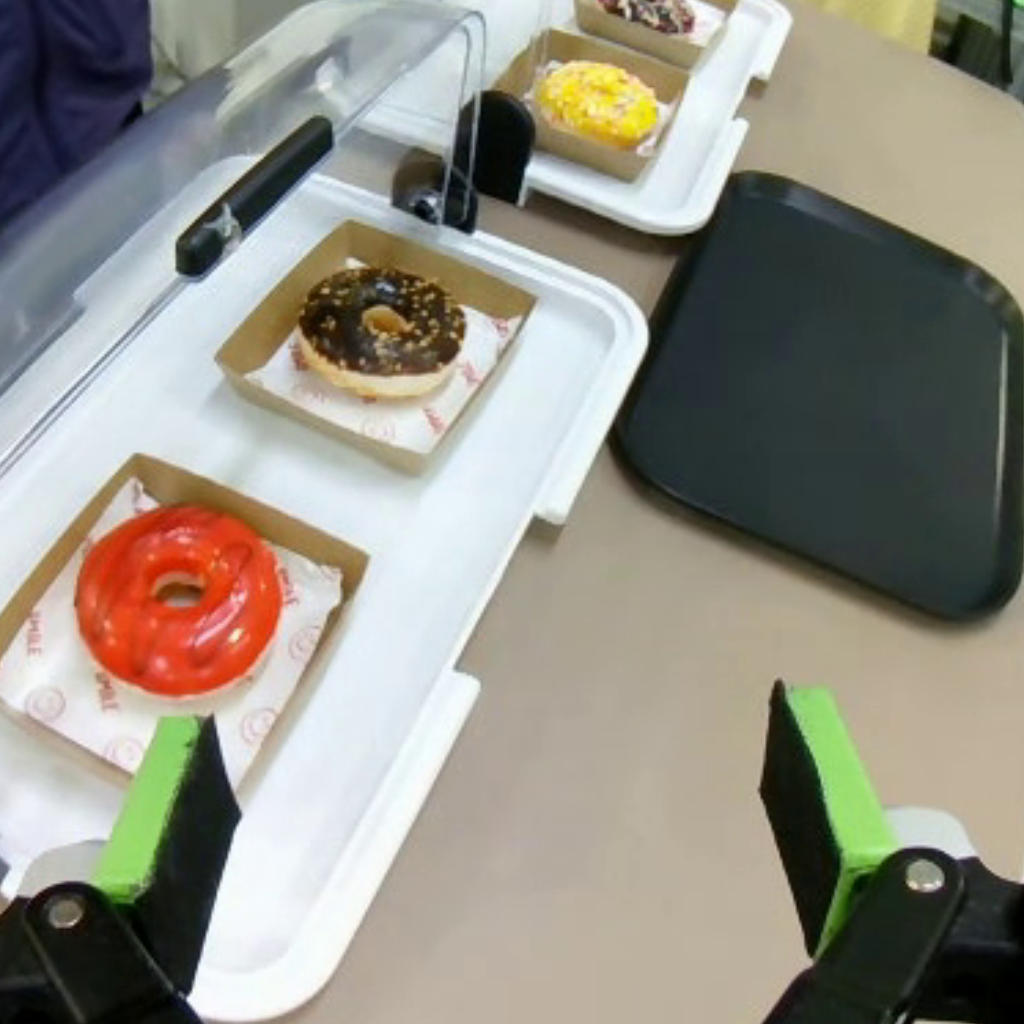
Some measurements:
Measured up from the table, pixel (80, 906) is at 12.3 inches.
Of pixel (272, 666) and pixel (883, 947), pixel (883, 947) is higher.
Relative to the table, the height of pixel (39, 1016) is 12.1 inches.
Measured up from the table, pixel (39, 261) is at 6.7 inches.
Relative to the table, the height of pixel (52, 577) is 0.8 inches.
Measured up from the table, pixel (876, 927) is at 13.0 inches.
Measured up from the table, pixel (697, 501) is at 0.0 inches.
